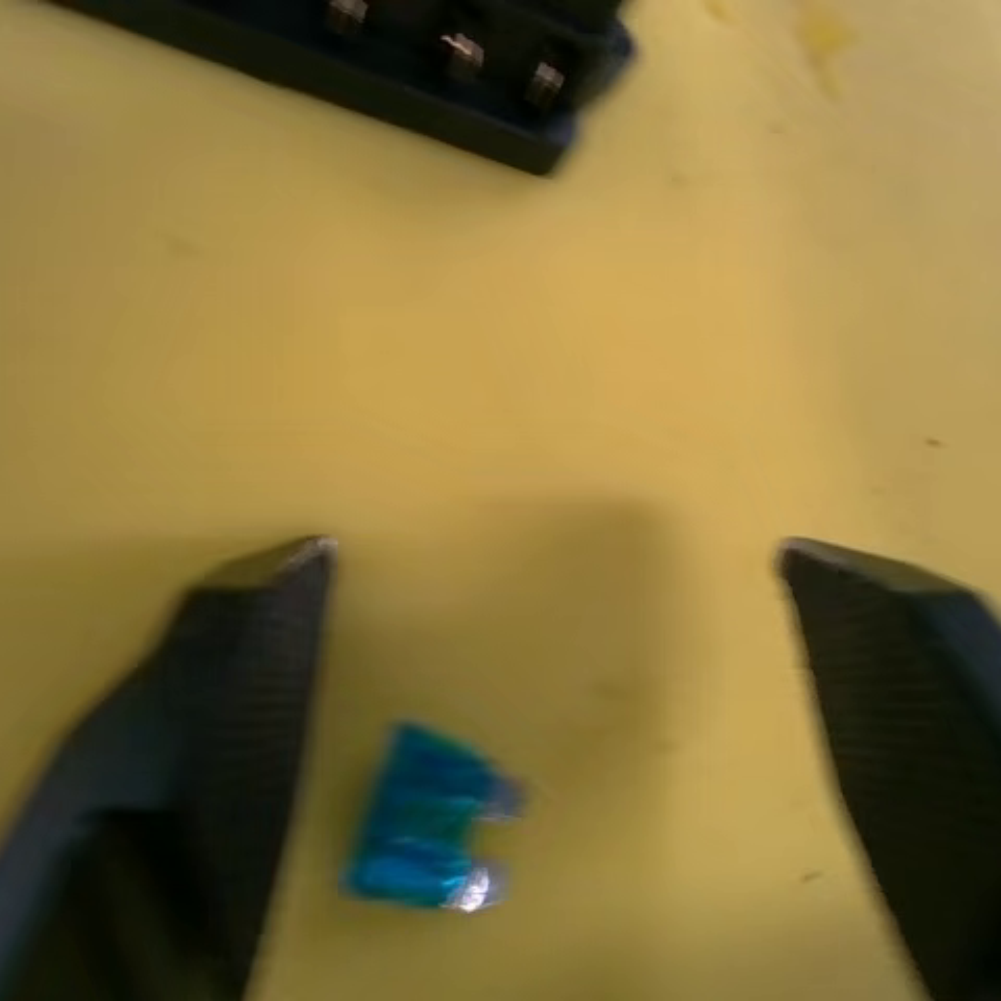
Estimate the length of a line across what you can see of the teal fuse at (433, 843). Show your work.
Physical size ≈ 1.7 cm
Opposite edges: (415, 906), (462, 744)
Size in the image = √((462 - 415)² + (906 - 744)²) = 169 px
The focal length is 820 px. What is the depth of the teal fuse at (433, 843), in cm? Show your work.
Depth = focal length · physical size / size in the image = 820 · 1.7 / 169 = 8.2 cm
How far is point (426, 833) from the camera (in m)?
0.088
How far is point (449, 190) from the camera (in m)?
0.129
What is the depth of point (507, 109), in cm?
12.4
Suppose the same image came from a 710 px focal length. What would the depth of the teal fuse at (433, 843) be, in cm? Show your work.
Depth = focal length · physical size / size in the image = 710 · 1.7 / 169 = 7.1 cm
